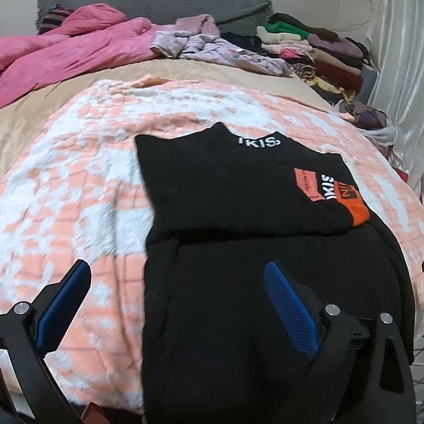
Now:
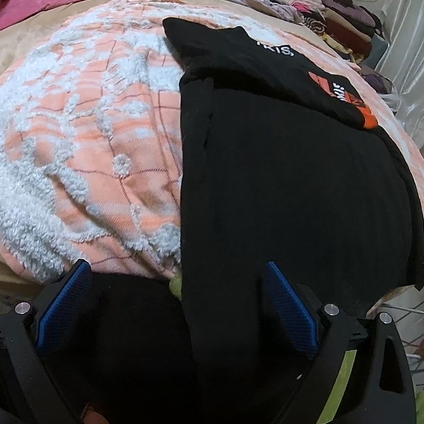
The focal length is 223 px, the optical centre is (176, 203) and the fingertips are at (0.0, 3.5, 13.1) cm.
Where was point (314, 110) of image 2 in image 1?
[294, 236]
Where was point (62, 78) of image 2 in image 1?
[38, 227]
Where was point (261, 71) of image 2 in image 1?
[232, 212]
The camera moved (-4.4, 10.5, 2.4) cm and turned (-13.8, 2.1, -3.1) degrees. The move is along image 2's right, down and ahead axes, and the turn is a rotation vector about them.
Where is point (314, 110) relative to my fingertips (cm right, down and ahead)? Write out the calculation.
Same point in image 1: (294, 236)
Lens distortion: too large to triangulate
Depth ≈ 22.0 cm
Right of the camera ≈ 17.3 cm
Down from the camera ≈ -11.6 cm
Offset = (right, down, depth) - fingertips = (17.3, -11.6, 22.0) - (0.0, 3.5, 13.1) = (17.3, -15.1, 8.9) cm
If I closed now, would that point be between the fingertips? no
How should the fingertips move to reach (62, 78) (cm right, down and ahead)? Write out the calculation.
Same point in image 1: (38, 227)
Lens distortion: too large to triangulate
Depth ≈ 19.3 cm
Right of the camera ≈ -12.5 cm
Down from the camera ≈ -13.8 cm
Offset = (right, down, depth) - fingertips = (-12.5, -13.8, 19.3) - (0.0, 3.5, 13.1) = (-12.5, -17.3, 6.2) cm
If I closed now, would that point be between the fingertips? no
